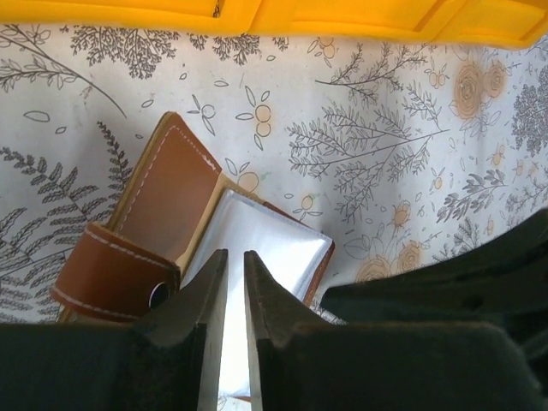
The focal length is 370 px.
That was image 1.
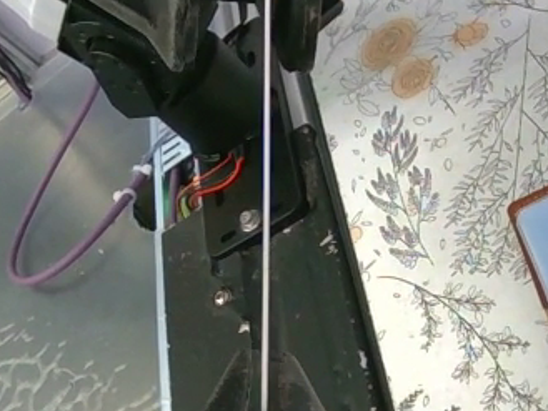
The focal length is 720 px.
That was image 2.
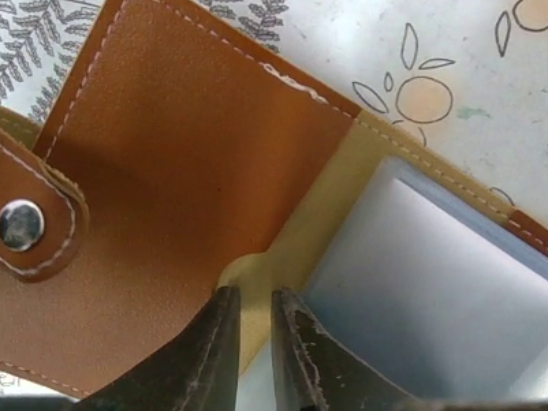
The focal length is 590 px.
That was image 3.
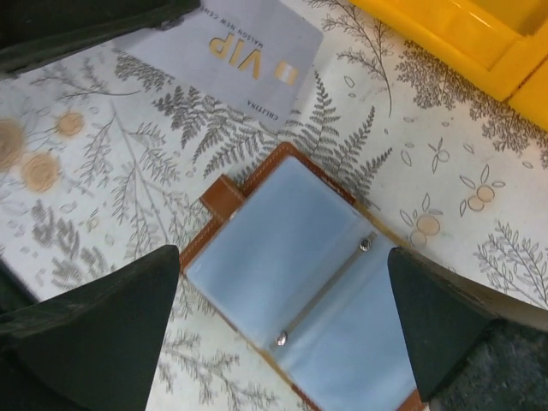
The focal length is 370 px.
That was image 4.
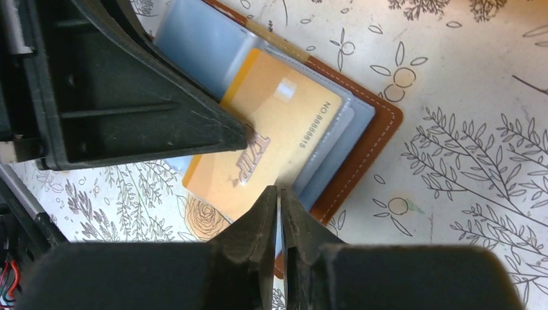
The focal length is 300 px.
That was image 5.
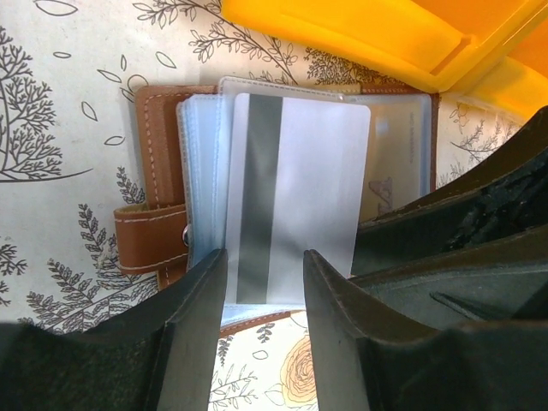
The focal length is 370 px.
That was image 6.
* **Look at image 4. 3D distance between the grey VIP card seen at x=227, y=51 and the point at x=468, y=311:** 6 in
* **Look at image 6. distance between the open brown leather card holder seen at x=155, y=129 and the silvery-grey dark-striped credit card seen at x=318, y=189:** 3 in
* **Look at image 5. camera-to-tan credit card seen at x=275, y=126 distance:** 6 in
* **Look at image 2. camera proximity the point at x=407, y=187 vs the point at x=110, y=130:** the point at x=407, y=187
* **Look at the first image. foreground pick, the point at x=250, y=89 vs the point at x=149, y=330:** the point at x=149, y=330
